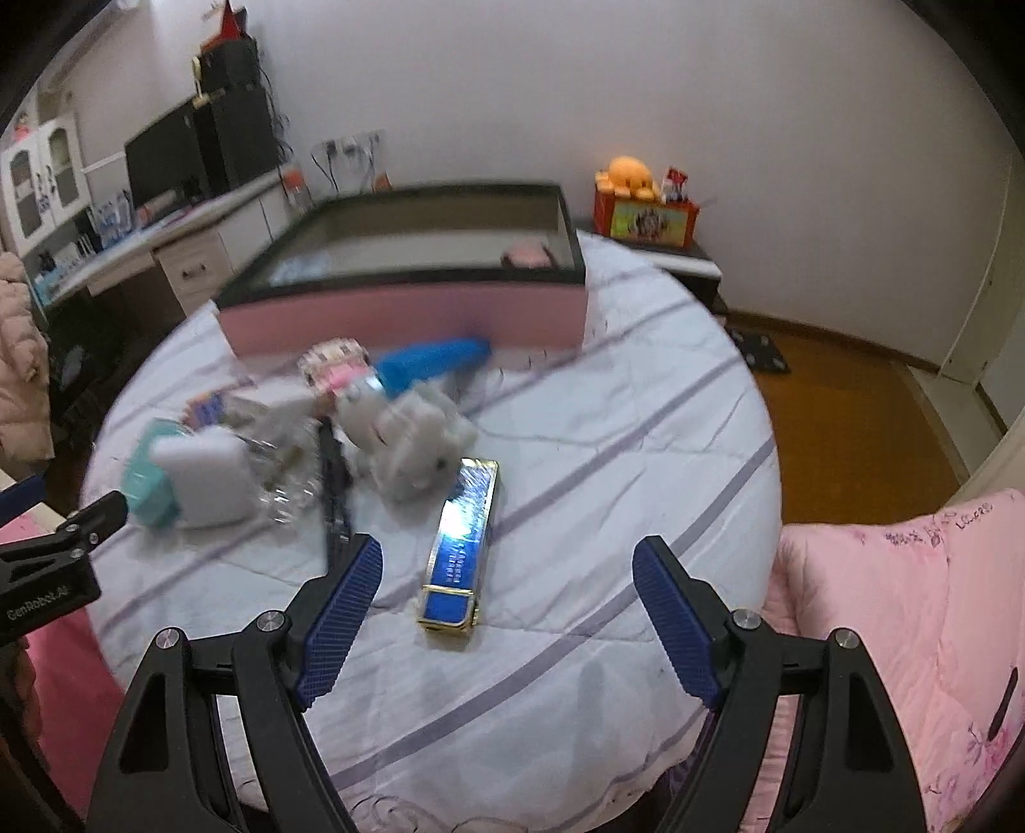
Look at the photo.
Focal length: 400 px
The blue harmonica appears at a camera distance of 0.139 metres.
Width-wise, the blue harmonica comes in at 0.021 metres.
